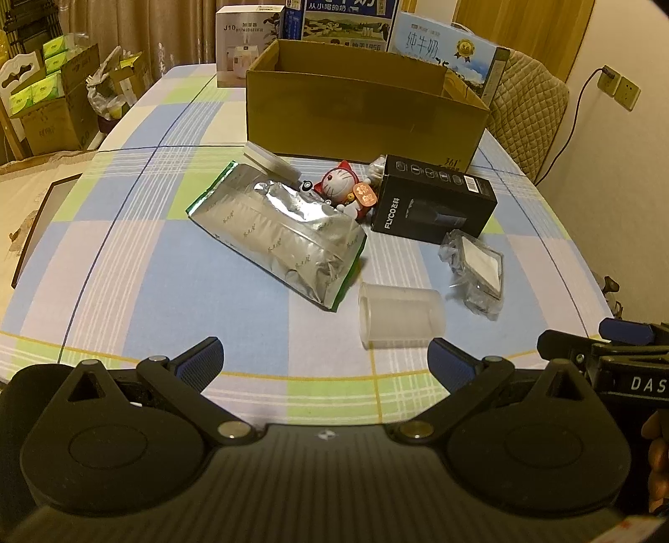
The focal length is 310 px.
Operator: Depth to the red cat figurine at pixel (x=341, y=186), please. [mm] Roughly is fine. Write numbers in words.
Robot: Three hundred thirty-nine millimetres.
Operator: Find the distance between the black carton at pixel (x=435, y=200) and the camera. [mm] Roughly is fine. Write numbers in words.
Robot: Three hundred four millimetres.
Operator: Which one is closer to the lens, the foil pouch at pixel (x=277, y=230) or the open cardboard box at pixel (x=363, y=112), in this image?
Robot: The foil pouch.
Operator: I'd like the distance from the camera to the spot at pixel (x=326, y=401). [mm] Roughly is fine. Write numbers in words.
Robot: Two hundred twenty-seven millimetres.
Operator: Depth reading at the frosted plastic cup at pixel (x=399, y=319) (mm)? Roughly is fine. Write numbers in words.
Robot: Two hundred fifty-six millimetres.
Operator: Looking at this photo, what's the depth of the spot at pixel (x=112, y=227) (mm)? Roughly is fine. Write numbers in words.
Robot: Three hundred seven millimetres.
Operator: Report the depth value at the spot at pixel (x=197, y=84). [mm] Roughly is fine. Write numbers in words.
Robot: Five hundred eighty-three millimetres.
